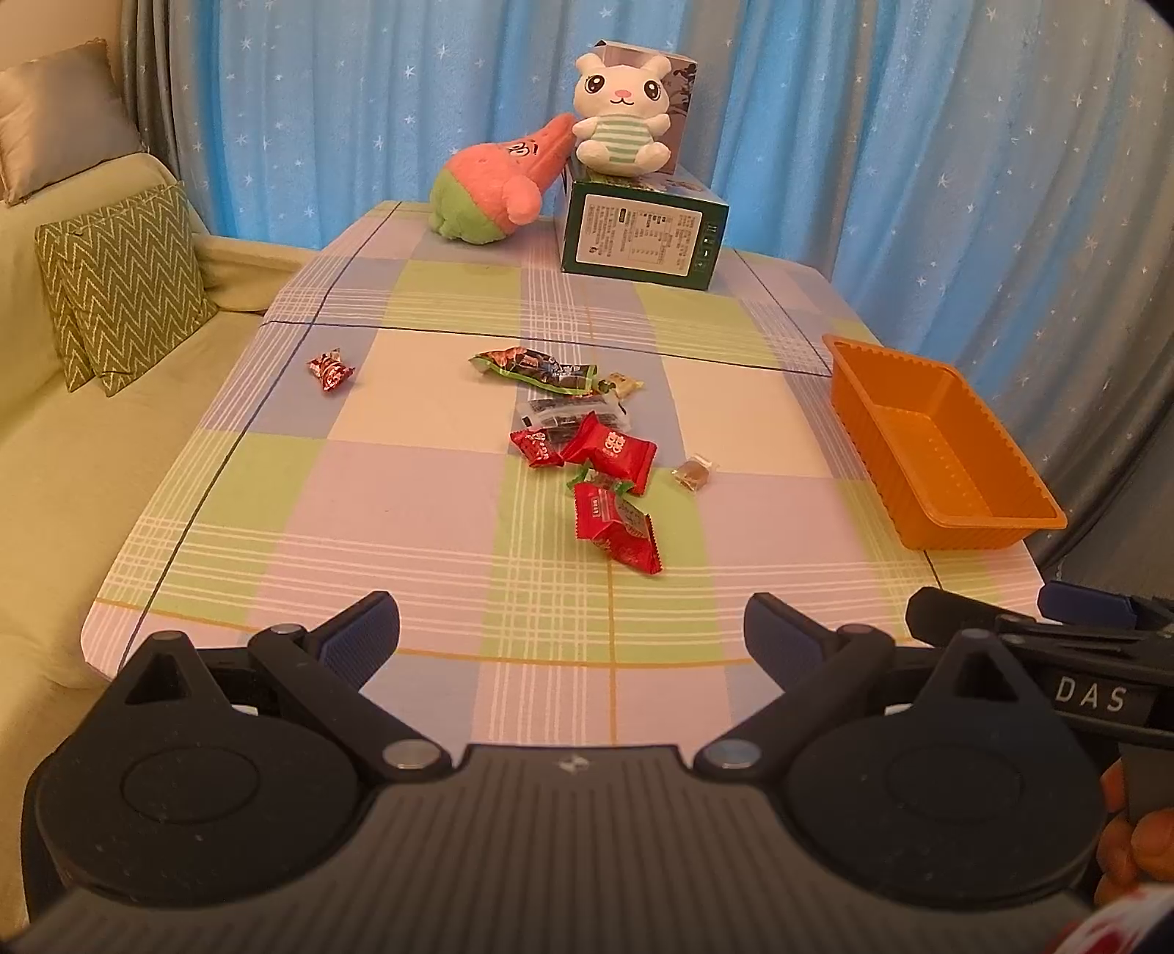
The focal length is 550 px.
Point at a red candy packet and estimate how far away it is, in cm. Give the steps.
Pixel: (617, 455)
Opposite edges: (575, 435), (649, 469)
Span in pixels = sqrt((649 - 575)**2 + (469 - 435)**2) = 81 px
True span ~ 6.2 cm
Distance = focal length * true span / span in pixels = 550 * 6.2 / 81 = 42.1 cm
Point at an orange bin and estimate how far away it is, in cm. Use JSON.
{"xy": [955, 485], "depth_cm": 47.9}
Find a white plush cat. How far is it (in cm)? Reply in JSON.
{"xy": [621, 100], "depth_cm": 56.6}
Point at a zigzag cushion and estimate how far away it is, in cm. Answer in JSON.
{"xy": [128, 266], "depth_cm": 80.7}
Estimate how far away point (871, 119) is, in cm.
72.3
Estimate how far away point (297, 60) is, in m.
0.847
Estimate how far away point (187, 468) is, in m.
0.352
